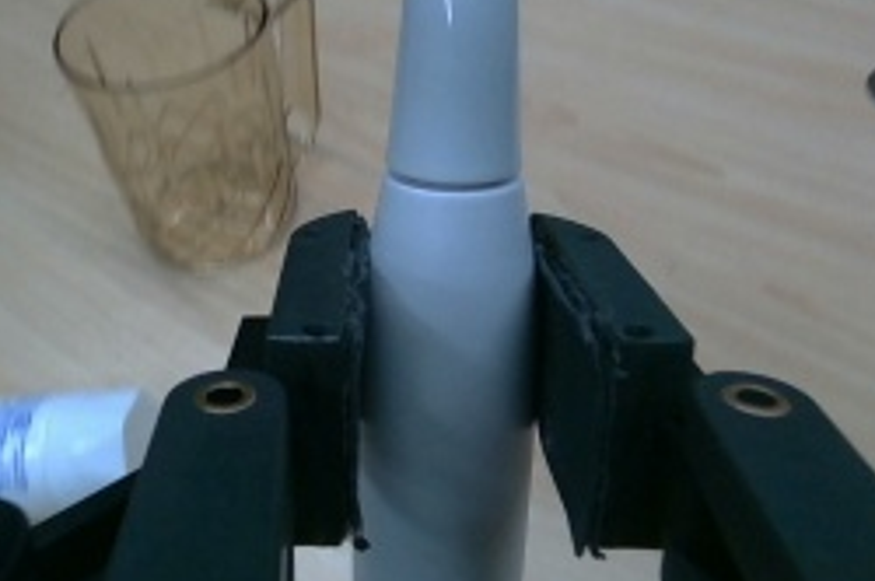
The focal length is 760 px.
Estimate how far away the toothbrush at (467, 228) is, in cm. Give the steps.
Physical size ≈ 1.8 cm
Endpoints: (376, 224), (526, 232)
Apparent size = √((526 - 376)² + (232 - 224)²) = 150 px
Distance from the camera = focal length × physical size / apparent size = 760 × 1.8 / 150 = 9.1 cm
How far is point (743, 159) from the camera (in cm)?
34.3
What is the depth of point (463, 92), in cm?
8.4
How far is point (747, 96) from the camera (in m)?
0.372
